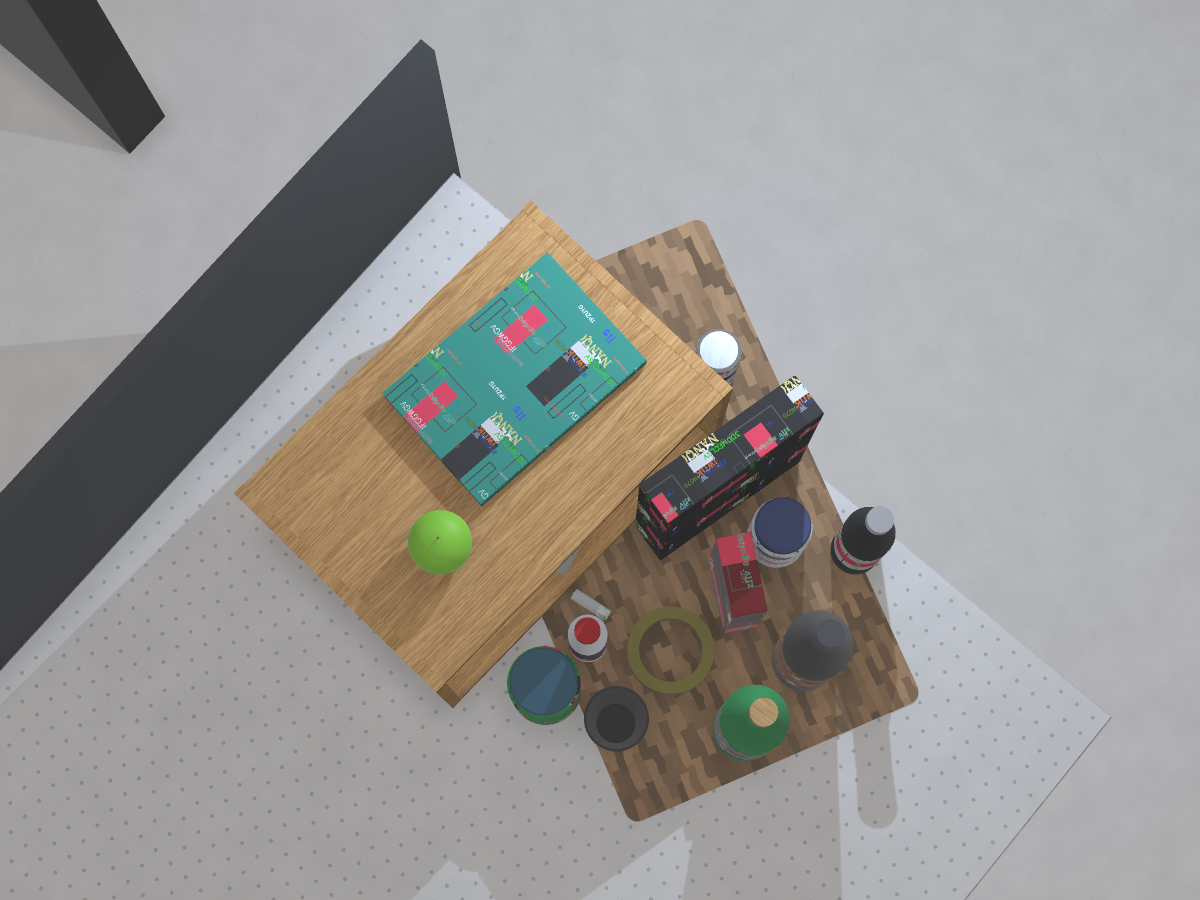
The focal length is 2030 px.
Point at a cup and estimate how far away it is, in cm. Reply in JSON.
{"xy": [616, 718], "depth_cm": 242.6}
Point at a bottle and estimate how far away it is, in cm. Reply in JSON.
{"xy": [812, 651], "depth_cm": 221.3}
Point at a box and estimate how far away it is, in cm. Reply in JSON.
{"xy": [737, 582], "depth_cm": 228.5}
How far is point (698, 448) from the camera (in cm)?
220.3
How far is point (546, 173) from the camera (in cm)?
329.1
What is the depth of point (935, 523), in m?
3.18
